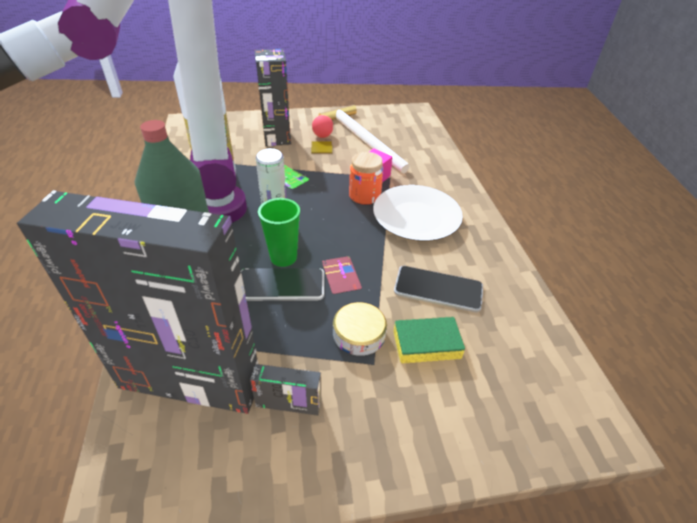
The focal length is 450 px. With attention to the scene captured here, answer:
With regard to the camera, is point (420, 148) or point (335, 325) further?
point (420, 148)

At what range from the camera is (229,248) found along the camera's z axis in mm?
472

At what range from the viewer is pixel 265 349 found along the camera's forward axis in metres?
0.71

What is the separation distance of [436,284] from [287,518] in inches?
17.47

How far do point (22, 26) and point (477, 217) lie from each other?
2.852 feet

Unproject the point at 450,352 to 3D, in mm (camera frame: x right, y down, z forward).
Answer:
(157, 139, 694)

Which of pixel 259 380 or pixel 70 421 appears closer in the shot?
pixel 259 380

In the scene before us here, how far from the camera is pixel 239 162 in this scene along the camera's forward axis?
1.10 m

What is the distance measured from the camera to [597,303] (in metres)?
2.01

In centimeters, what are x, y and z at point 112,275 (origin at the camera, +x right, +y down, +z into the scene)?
(-24.5, 1.5, 47.2)

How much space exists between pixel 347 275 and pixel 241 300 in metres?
0.32

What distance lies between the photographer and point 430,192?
1003 mm

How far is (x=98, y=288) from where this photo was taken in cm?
49.2

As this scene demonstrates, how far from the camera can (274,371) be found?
602 millimetres

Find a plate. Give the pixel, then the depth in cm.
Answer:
(417, 212), 97.1 cm

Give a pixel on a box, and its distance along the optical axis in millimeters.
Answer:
(152, 295), 482 millimeters

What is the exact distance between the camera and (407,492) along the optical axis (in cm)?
56.6

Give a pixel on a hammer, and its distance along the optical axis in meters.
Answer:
(364, 135), 1.169 meters

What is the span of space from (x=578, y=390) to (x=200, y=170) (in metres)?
0.73

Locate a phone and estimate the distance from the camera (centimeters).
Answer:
[283, 284], 80.2 centimeters
